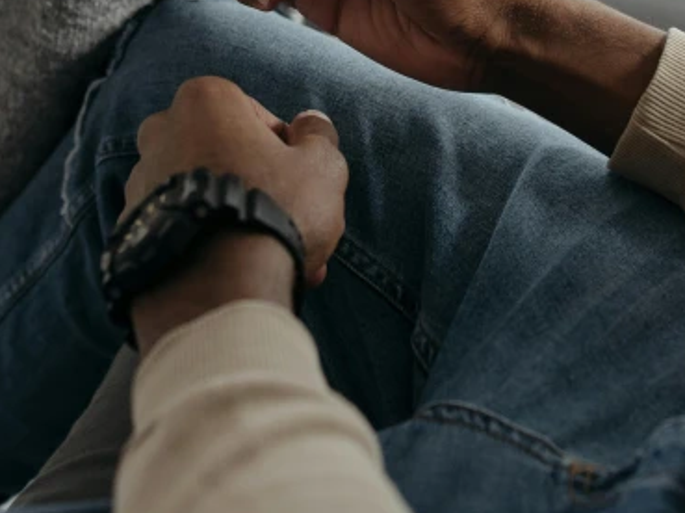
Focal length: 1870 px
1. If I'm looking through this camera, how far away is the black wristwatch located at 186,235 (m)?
Somewhere near 0.862 m.
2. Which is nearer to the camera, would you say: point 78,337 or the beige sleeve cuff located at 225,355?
The beige sleeve cuff located at 225,355 sits closer.
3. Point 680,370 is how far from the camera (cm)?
Around 92.6 cm.
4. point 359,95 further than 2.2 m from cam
nope
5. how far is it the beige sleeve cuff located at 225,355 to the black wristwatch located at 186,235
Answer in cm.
The distance is about 9.0 cm.
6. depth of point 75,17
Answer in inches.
About 46.5 in.
